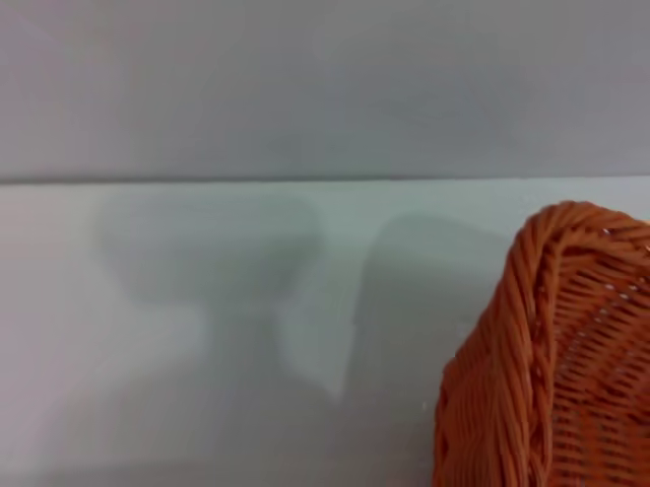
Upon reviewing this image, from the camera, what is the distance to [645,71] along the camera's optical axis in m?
0.297

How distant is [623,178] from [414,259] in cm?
14.5

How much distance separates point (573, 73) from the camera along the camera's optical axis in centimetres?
29.8

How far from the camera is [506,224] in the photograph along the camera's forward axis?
0.355m

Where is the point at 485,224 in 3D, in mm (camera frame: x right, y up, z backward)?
(95, 12, -352)

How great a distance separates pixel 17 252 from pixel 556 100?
11.07 inches

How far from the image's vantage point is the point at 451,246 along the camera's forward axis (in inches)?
13.55

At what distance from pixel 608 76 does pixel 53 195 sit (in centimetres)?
28.8

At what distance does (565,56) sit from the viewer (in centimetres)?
28.8

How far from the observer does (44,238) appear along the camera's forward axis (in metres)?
0.320

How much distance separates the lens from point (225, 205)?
13.49 inches

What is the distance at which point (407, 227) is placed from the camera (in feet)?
1.143

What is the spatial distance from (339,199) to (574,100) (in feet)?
0.431

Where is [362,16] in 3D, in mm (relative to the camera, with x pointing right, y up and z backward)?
(19, 98, -265)
